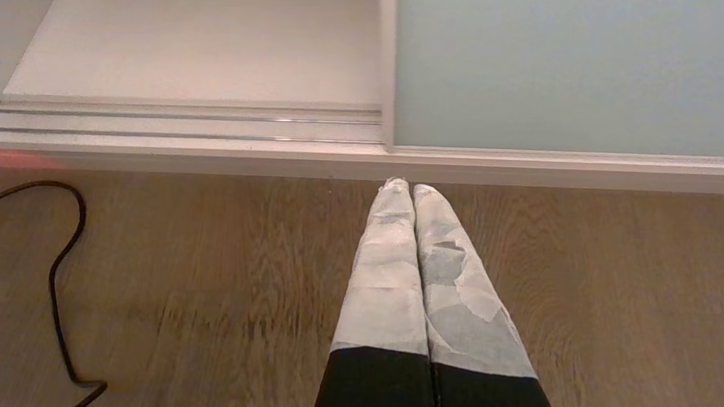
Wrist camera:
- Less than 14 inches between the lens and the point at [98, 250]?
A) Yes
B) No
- B)
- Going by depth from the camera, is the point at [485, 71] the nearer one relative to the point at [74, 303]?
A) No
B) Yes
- B)
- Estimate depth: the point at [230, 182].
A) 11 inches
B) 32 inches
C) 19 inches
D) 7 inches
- B)
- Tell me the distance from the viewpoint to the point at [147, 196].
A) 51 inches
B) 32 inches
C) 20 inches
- B)
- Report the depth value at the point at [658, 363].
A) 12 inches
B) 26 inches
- B)
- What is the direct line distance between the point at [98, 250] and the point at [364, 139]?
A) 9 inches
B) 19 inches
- B)
